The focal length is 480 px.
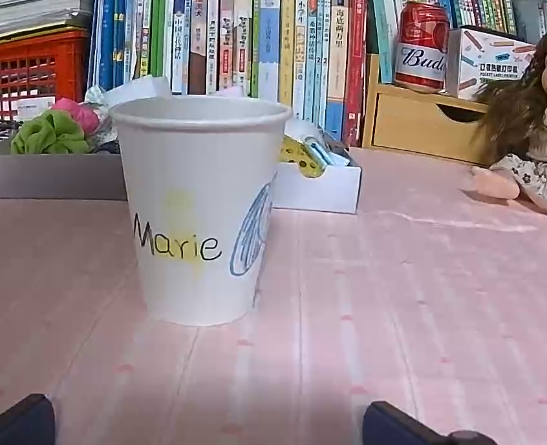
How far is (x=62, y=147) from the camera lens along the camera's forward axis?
1.218 feet

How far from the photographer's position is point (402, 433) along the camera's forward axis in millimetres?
112

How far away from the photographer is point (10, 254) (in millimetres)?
249

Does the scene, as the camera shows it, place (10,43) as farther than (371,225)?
Yes

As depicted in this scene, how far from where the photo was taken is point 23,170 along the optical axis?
12.82 inches

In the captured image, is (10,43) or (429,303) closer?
(429,303)

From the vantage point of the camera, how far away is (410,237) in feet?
1.083

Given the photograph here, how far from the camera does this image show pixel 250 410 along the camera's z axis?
0.510 feet

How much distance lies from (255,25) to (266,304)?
490 millimetres

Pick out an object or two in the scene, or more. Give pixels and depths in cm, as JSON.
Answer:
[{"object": "green scrunchie", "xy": [49, 133], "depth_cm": 36.2}, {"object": "shallow grey box", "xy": [42, 179], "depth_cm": 32.9}, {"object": "red can", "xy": [421, 49], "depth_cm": 56.4}]

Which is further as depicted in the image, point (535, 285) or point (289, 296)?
point (535, 285)

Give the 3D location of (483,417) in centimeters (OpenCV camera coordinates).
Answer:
(8.3, 7.1, 16.1)

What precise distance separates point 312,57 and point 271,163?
480 mm

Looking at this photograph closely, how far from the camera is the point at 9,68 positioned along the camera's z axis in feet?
1.859

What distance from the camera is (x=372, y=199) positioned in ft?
1.329

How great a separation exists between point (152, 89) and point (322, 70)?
0.840ft

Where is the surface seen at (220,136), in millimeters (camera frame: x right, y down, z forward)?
(-18, -30, 169)

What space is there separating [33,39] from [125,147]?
48.5 cm
